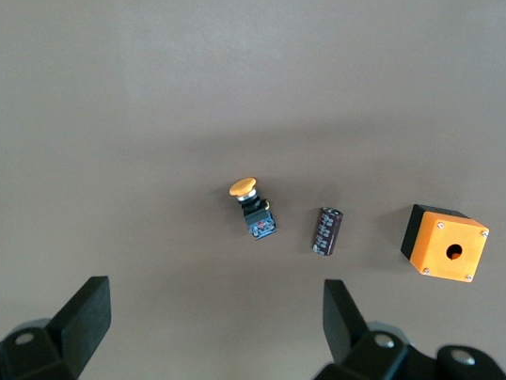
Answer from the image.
### Quick one: tapping the yellow-capped button at (252, 207) to move it nearer the dark cylinder at (328, 230). right or left side, as seen in the image?
Left

### Of the yellow-capped button at (252, 207) or the dark cylinder at (328, 230), which one would someone be wrong to call the one on the left in this photo?
The dark cylinder

